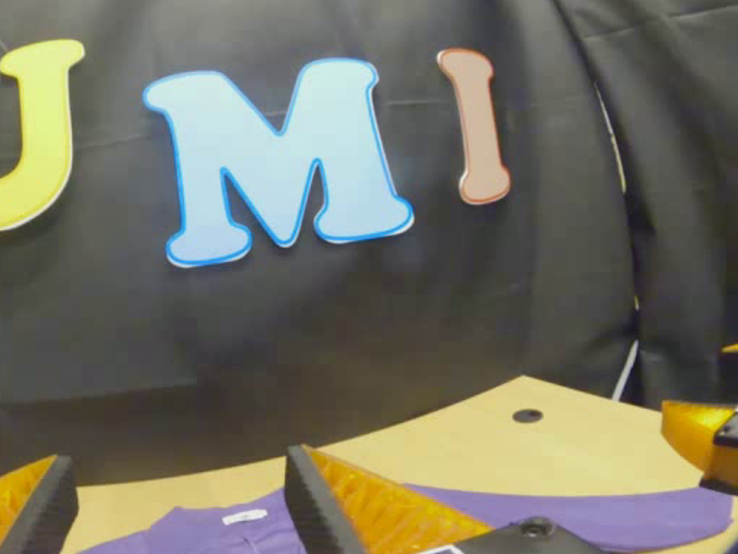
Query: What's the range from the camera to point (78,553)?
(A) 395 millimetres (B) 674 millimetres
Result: A
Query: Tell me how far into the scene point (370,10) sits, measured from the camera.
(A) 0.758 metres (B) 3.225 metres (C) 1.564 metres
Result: A
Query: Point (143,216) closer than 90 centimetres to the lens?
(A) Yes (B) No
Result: A
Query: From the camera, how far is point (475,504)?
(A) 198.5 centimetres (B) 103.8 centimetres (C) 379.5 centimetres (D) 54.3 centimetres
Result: D
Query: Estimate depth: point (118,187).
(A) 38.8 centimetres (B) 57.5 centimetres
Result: B
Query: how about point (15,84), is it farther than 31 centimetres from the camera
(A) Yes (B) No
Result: A
